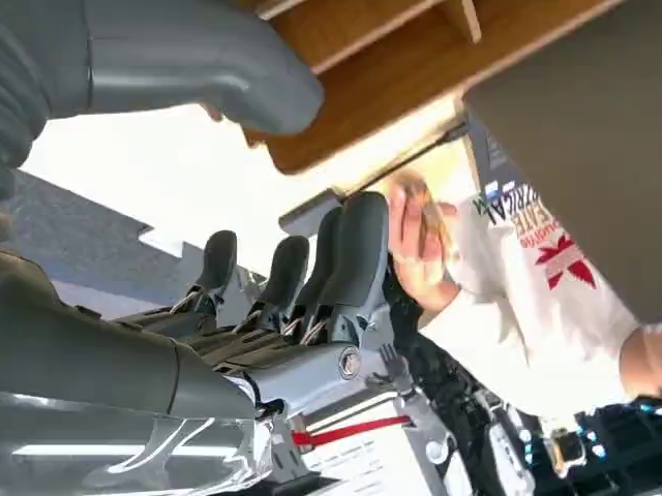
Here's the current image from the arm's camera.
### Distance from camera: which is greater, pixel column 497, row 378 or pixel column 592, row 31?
pixel column 497, row 378

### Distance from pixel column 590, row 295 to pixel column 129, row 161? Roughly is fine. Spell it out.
seven hundred ninety-eight millimetres

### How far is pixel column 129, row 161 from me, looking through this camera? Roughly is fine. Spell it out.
three hundred thirty-four millimetres

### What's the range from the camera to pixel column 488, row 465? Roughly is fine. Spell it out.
one thousand eight hundred twenty-one millimetres

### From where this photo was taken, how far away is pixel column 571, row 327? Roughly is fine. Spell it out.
eight hundred seven millimetres

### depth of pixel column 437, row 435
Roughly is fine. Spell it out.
one thousand seven hundred seventy-eight millimetres

